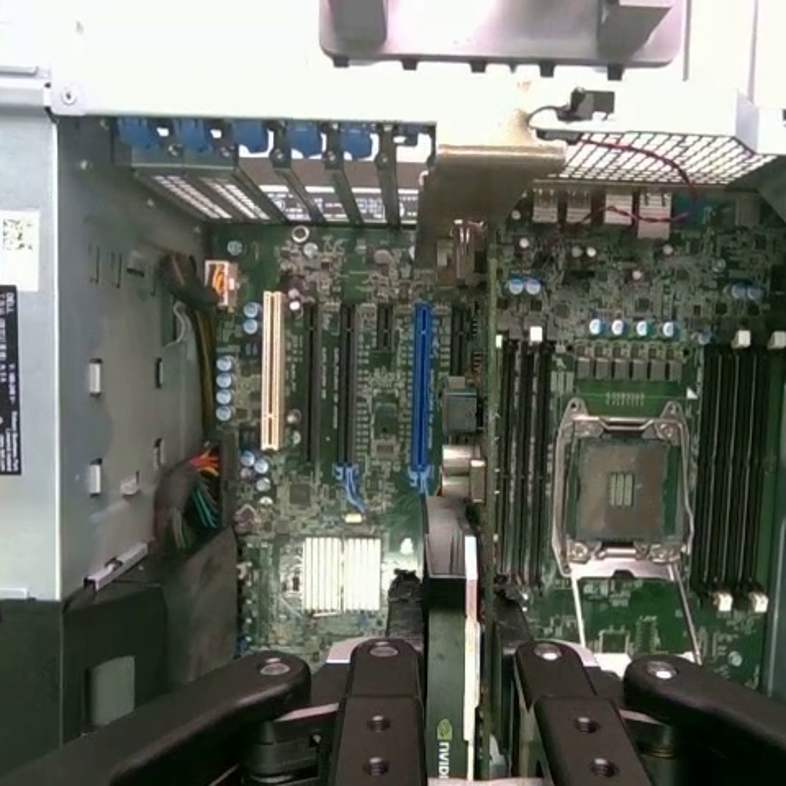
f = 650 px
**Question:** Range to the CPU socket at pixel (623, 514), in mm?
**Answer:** Approximately 369 millimeters.

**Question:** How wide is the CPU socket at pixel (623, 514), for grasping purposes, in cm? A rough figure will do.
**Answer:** Around 8 centimeters across.

